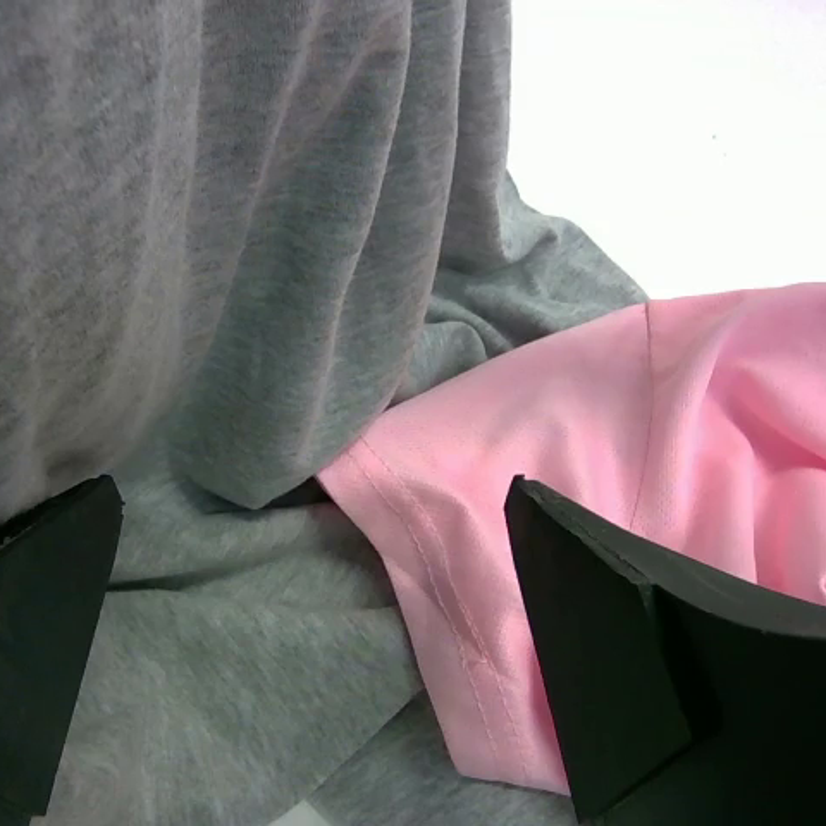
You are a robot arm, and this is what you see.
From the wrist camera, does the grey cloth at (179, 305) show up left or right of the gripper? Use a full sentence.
For alignment with the grey cloth at (179, 305), the direction of travel is left.

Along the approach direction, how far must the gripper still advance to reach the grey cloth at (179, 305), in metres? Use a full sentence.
Only counting the approach direction, the grey cloth at (179, 305) is forward of the fingertip plane by 0.022 metres.

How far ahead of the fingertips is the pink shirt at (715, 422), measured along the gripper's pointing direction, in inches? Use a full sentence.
The approach depth from the fingertips to the pink shirt at (715, 422) is about 2.0 inches.

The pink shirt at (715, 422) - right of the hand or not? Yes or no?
yes

